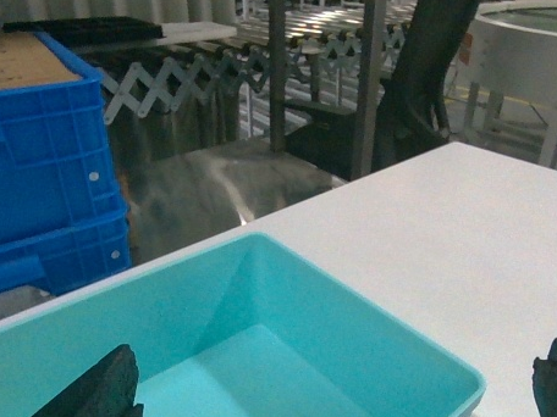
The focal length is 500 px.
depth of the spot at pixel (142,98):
60 inches
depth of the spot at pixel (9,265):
21 inches
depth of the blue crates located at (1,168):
20 inches
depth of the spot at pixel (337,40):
76 inches
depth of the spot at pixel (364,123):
49 inches
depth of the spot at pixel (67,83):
20 inches
